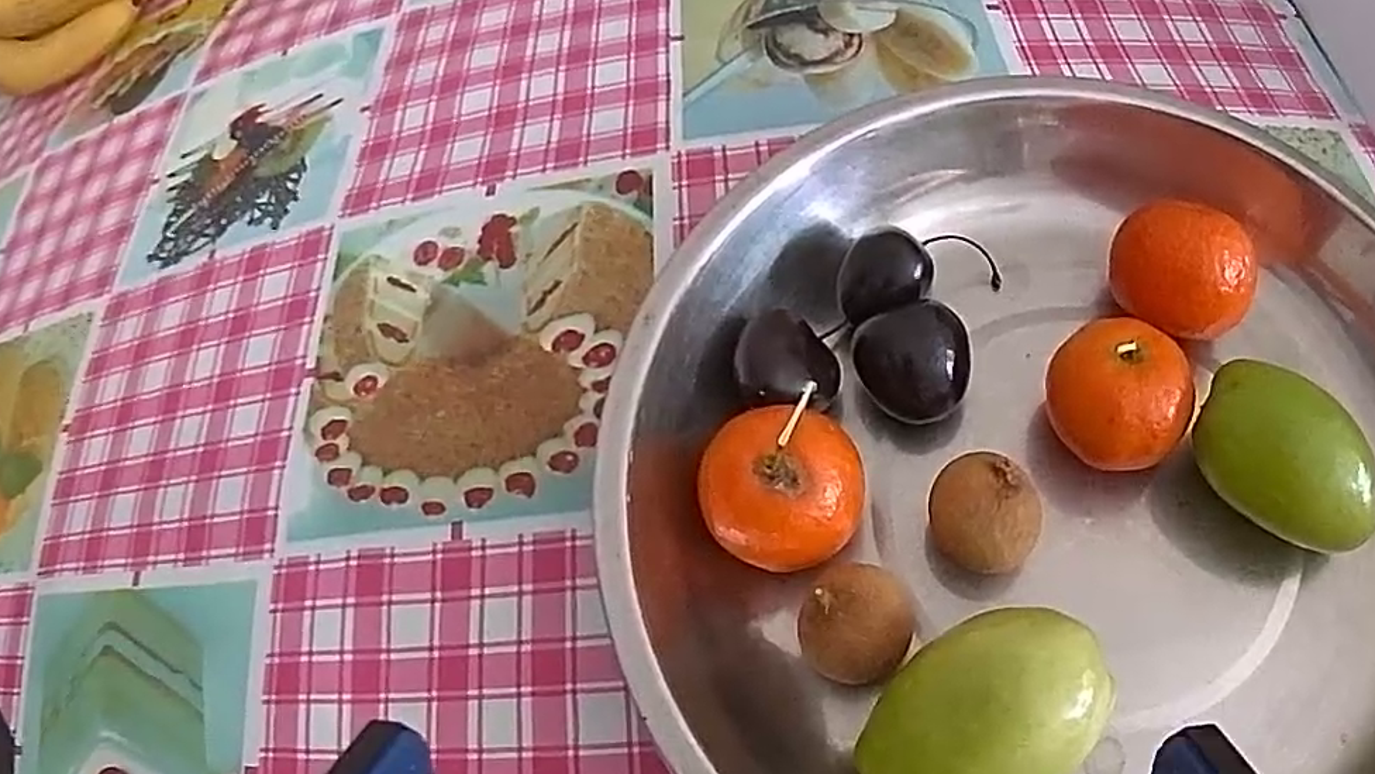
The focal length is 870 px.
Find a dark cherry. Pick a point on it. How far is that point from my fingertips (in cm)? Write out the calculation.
Where the fingertips would meet: pixel (791, 712), depth ≈ 12.9 cm
Dark cherry: pixel (912, 355), depth ≈ 20.6 cm
Ahead = object depth - fingertip depth = 20.6 - 12.9 = 7.7 cm
Right of the fingertips ≈ 3.0 cm
Down from the fingertips ≈ -6.5 cm
Total distance = sqrt(ahead^2 + right^2 + down^2) = sqrt(7.7^2 + 3.0^2 + (-6.5)^2) = 10.5 cm
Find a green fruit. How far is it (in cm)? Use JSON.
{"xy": [998, 712], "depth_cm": 15.6}
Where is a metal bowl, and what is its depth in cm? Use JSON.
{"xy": [1374, 674], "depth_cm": 18.0}
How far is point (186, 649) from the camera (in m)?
0.211
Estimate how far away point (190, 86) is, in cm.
32.6
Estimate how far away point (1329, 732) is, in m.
0.176
